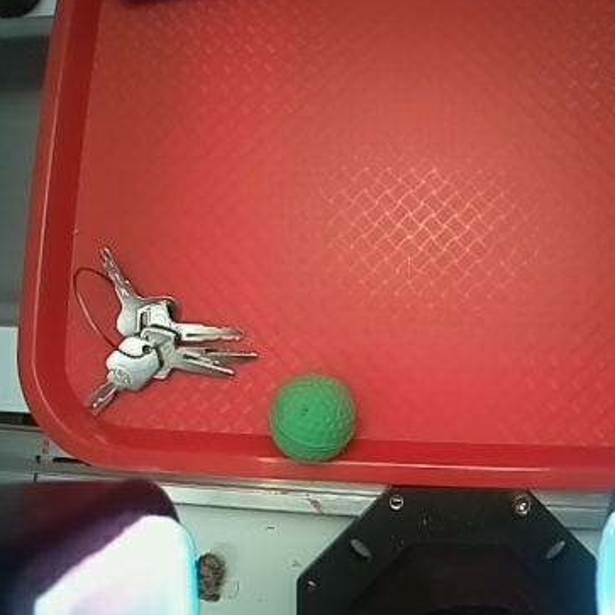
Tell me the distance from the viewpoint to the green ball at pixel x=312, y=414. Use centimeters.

Its depth is about 26.0 cm.

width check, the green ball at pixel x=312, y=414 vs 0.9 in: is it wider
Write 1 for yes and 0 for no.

1

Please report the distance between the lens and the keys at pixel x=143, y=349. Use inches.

11.2 in, roughly.

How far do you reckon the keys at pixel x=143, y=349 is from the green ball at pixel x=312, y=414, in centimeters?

Estimated: 9.8 cm.

